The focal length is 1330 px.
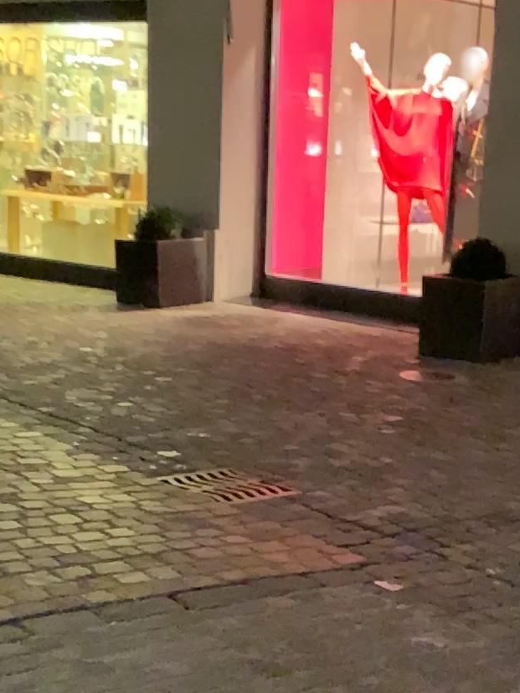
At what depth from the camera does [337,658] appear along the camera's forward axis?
3284 millimetres

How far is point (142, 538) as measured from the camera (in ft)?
14.0

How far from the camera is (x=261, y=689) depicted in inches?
121

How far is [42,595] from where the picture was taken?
370 cm
